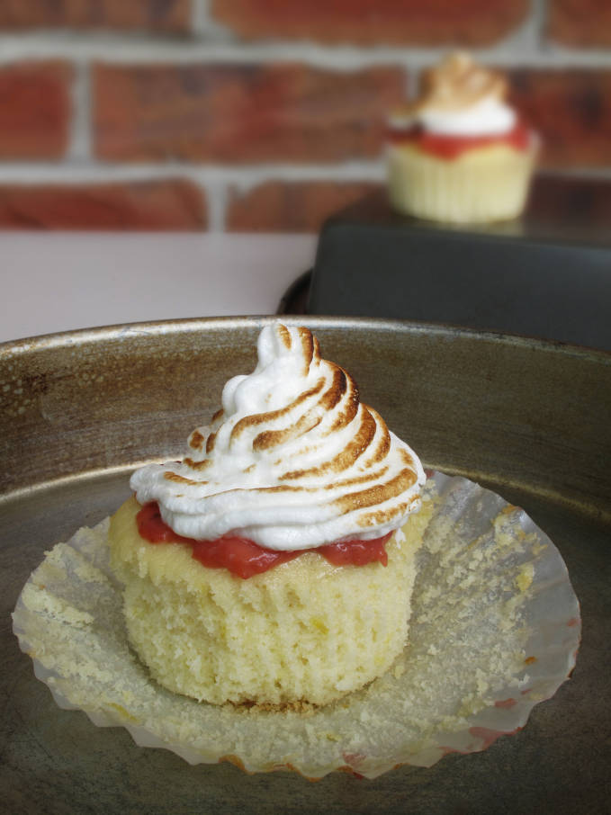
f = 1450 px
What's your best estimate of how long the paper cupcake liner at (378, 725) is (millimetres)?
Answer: In real life, the paper cupcake liner at (378, 725) is about 132 millimetres long.
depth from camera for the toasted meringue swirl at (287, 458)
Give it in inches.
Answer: Seen from the camera, the toasted meringue swirl at (287, 458) lies at a depth of 14 inches.
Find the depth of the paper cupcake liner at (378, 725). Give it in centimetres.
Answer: The camera is separated from the paper cupcake liner at (378, 725) by 34 centimetres.
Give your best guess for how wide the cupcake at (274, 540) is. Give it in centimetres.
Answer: The true width of the cupcake at (274, 540) is 7 centimetres.
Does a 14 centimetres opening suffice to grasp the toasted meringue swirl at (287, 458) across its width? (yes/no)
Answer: Yes
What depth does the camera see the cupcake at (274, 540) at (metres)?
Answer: The cupcake at (274, 540) appears at a camera distance of 0.34 metres.
